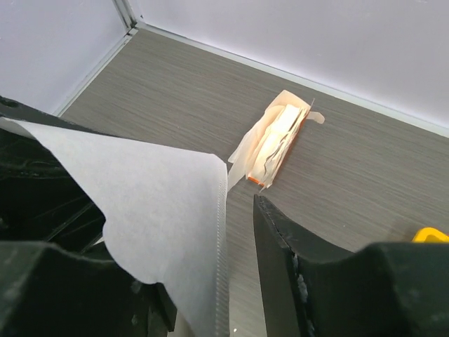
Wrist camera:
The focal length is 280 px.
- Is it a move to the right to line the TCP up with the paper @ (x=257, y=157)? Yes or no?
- Yes
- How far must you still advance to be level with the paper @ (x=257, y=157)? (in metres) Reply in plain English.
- The remaining forward travel before the fingers are even with the paper @ (x=257, y=157) is 0.251m.
